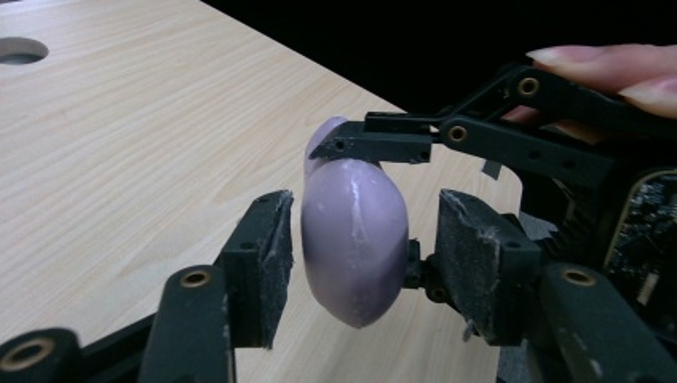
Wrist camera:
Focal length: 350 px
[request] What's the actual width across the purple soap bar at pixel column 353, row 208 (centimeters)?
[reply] roughly 3.2 cm
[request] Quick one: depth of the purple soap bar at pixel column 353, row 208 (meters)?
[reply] roughly 0.097 m
